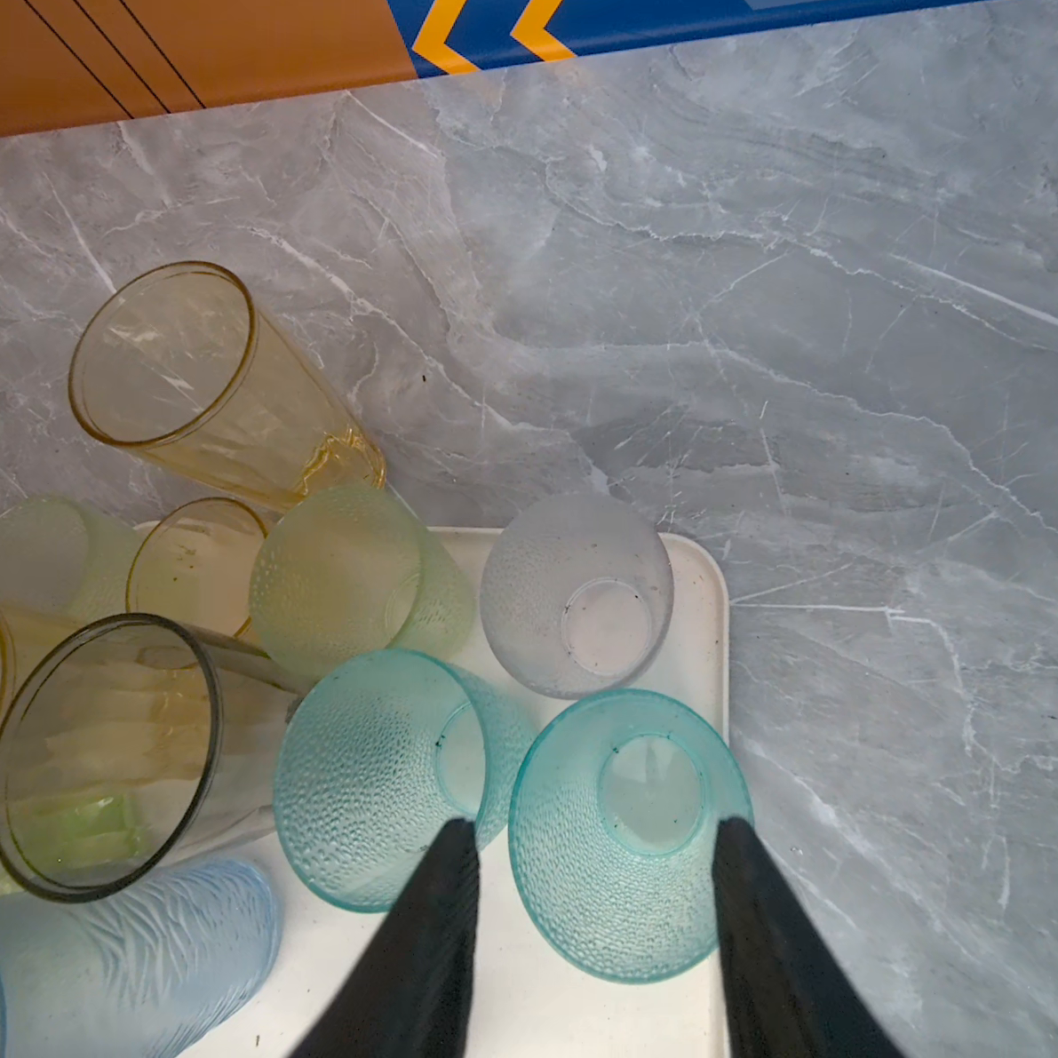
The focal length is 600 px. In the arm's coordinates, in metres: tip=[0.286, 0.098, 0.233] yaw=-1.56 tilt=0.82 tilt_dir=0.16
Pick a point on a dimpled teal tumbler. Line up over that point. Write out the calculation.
Dimpled teal tumbler: pixel (628, 789)
Where the gripper would land: (651, 789)
Offset right in the image ≈ -0.007 m
Offset up in the image ≈ 0.000 m
Image right, in the arm's axes = (cos(yaw), sin(yaw)) = (cos(-1.56), sin(-1.56)) = (0.011, -1.000)
Image up, in the arm's axes = (-sin(yaw), cos(yaw)) = (1.000, 0.011)
Move = offset right * image right + offset up * image up = -0.007 * (0.011, -1.000) + 0.000 * (1.000, 0.011) = (0.000, 0.007) m
Target = tip + move = (0.286, 0.098) + (0.000, 0.007) = (0.286, 0.105) m
Distance to move = sqrt(0.000^2 + 0.007^2) = 0.007 m
Lined up already (within 0.02 m)? 0.007 < 0.02, so yes
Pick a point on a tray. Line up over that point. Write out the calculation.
Tray: pixel (545, 1007)
Where the gripper would land: (651, 789)
Offset right in the image ≈ -0.059 m
Offset up in the image ≈ -0.095 m
Image right, in the arm's axes = (cos(yaw), sin(yaw)) = (cos(-1.56), sin(-1.56)) = (0.011, -1.000)
Image up, in the arm's axes = (-sin(yaw), cos(yaw)) = (1.000, 0.011)
Move = offset right * image right + offset up * image up = -0.059 * (0.011, -1.000) + (-0.095) * (1.000, 0.011) = (-0.096, 0.058) m
Target = tip + move = (0.286, 0.098) + (-0.096, 0.058) = (0.190, 0.156) m
Distance to move = sqrt((-0.096)^2 + 0.058^2) = 0.112 m
Lined up already (within 0.02 m)? 0.112 >= 0.02, so no
